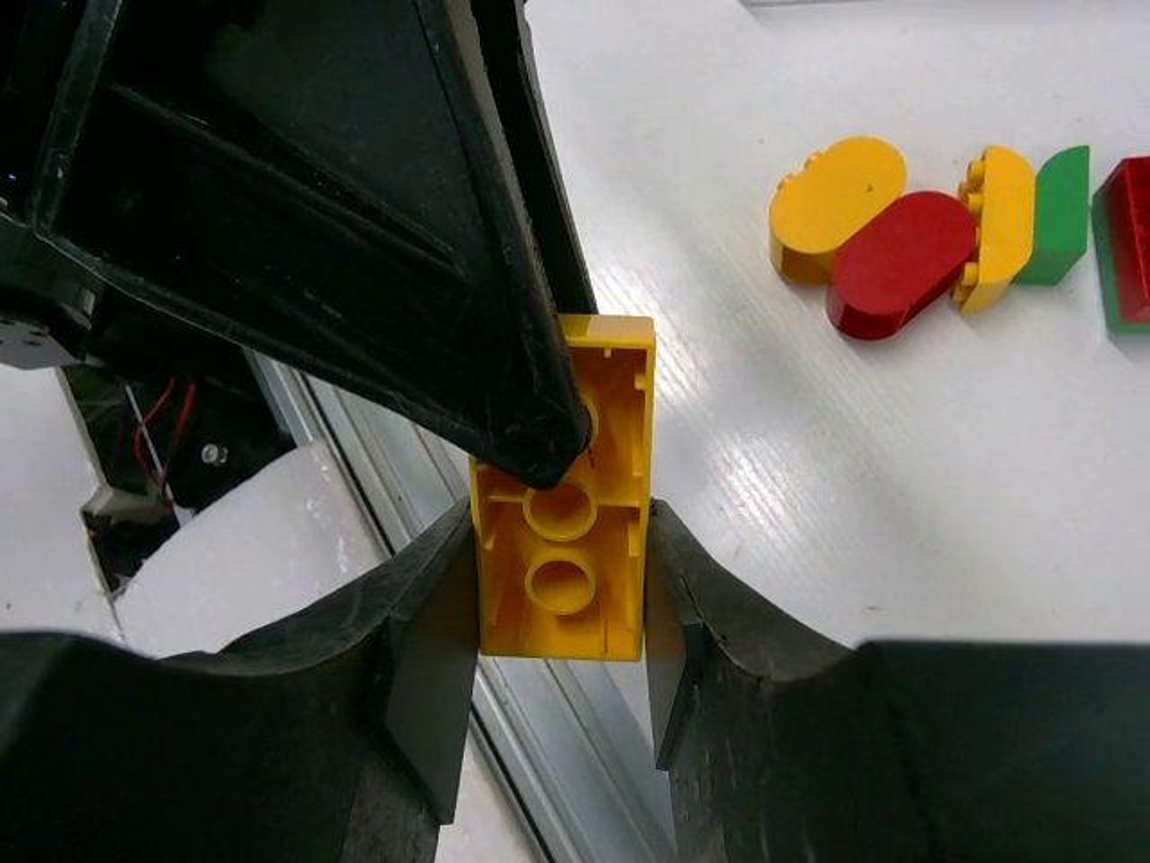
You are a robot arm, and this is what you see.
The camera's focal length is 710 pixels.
Input: Mirror the photo across its vertical centre line. From the yellow lego at <561, 552>, which way is the red lego at <908, 256> now, left or right?
[A] left [B] right
Output: [A] left
Input: Which way would a fan aimed from the red lego at <908, 256> at the yellow lego at <561, 552> push the air, right or left as seen by the camera?
[A] right [B] left
Output: [B] left
Input: A helper must lay a rope straight from the camera to one object. Which requires the shortest rope, the red lego at <908, 256> or the yellow lego at <561, 552>?
[A] the red lego [B] the yellow lego
Output: [B] the yellow lego
